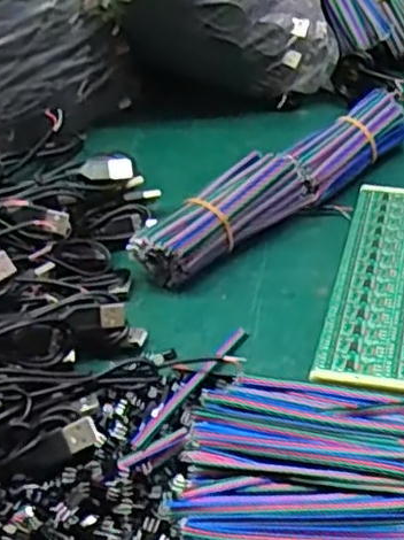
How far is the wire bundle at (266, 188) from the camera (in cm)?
48.0
